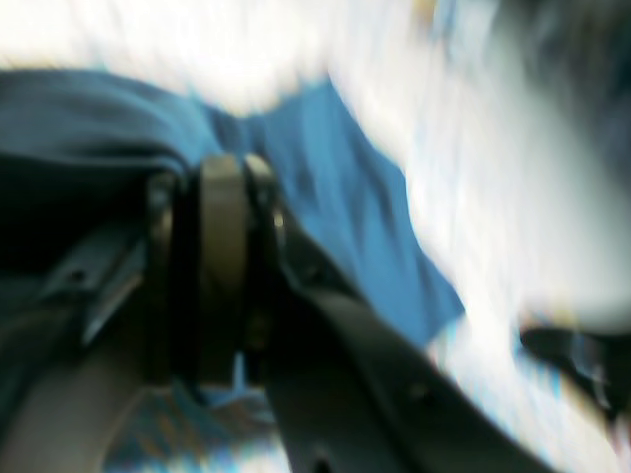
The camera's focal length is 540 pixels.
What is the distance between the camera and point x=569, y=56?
1323 mm
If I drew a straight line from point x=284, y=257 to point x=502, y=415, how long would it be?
542 mm
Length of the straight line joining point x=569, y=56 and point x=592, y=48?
99 mm
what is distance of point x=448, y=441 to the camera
61 mm
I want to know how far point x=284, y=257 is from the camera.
91 mm
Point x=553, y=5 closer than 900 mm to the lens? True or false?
false
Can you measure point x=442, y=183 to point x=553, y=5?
919 mm
